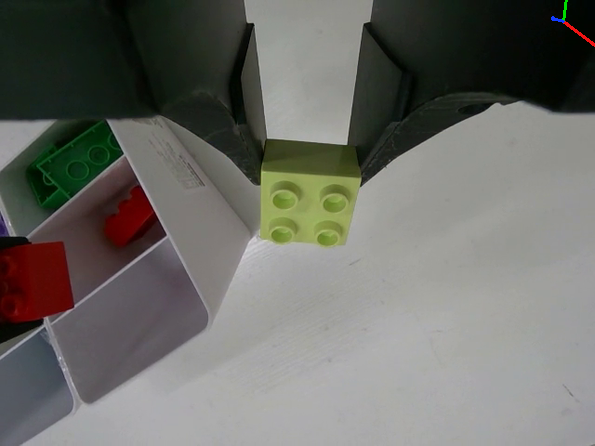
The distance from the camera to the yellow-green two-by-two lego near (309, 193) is 119 mm.
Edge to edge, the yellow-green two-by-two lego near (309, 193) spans 31 mm.
